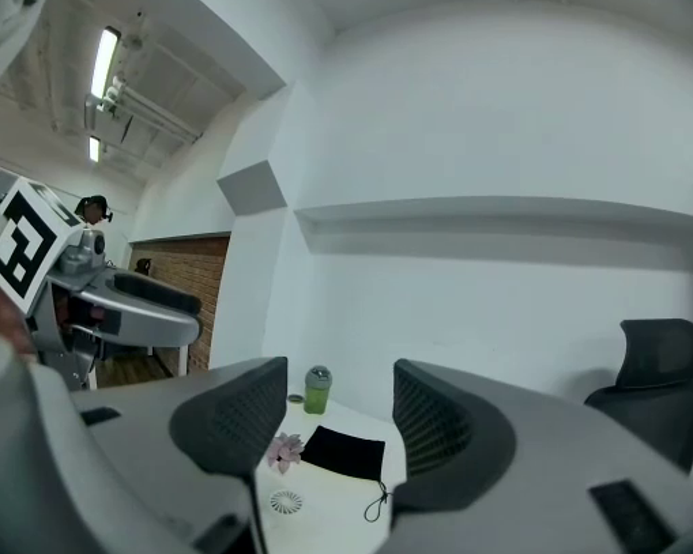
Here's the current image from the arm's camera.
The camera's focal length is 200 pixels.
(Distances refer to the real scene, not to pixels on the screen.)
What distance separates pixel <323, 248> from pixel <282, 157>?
417 millimeters
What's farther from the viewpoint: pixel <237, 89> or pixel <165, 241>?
Pixel <165, 241>
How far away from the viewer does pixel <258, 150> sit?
704 millimeters
